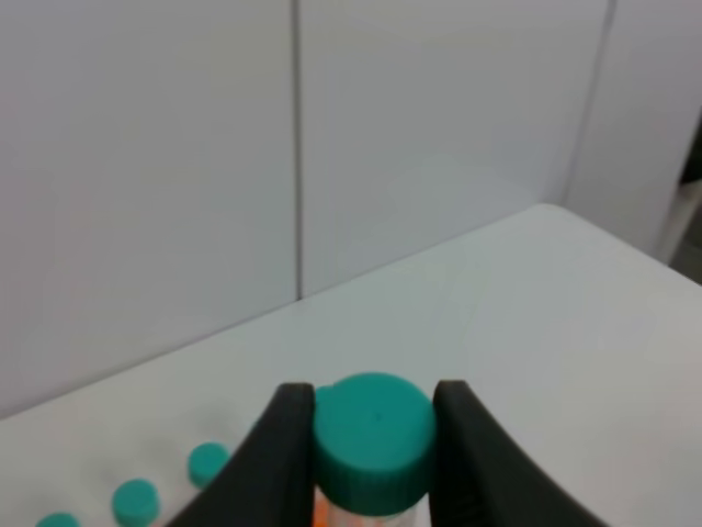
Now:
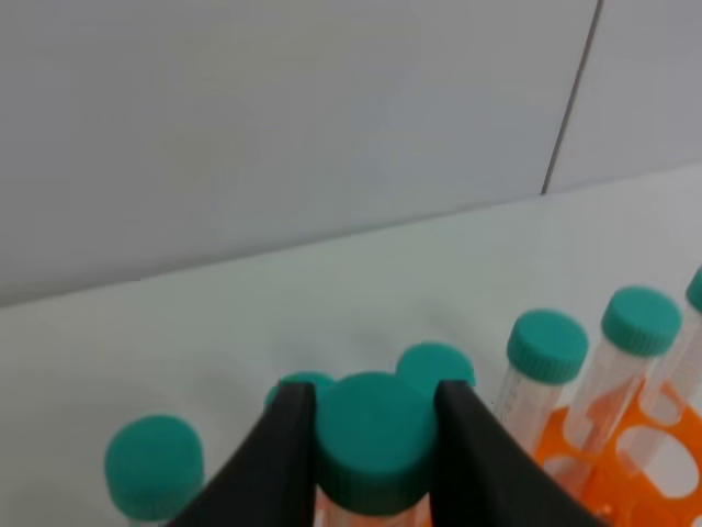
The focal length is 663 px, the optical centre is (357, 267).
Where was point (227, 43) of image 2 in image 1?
[13, 266]
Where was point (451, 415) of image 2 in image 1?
on the gripper
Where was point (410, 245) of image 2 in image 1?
[195, 366]
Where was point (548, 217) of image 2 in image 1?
[305, 323]
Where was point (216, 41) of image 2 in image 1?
[4, 267]
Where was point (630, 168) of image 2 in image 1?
[367, 271]
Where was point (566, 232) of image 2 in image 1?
[316, 334]
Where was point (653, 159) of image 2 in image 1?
[384, 262]
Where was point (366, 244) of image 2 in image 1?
[160, 371]
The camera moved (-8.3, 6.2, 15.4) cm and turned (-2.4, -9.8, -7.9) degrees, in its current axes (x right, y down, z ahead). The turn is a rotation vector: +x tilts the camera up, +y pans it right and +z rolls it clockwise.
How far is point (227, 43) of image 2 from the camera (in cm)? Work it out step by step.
Same point in image 1: (13, 266)
Lens distortion: small
With the camera's turn undone = (13, 266) rotated by (2.4, 9.8, 7.9) degrees = (150, 203)
Disparity in y = 203 − 43 = 160 px
Pixels from centre = 203 − 267 = -64 px
Depth = (focal length × move down − pixels from centre × move ahead) / disparity = (663 × 6.2 − (-64) × 15.4) / 160 = (4110.6 − (-985.6)) / 160 = 5096.2 / 160 = 31.9 cm
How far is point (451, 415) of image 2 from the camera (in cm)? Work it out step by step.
Same point in image 1: it moves with the camera, so can't triangulate
Estimated depth ≈ 10.1 cm
